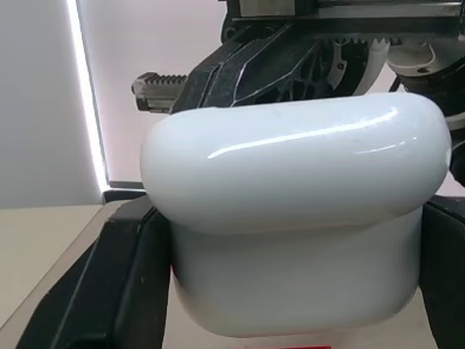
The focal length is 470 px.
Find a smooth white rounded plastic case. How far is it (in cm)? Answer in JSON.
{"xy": [291, 201], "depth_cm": 7.6}
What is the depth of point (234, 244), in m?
0.09
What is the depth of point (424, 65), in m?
0.27
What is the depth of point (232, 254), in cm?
8.9
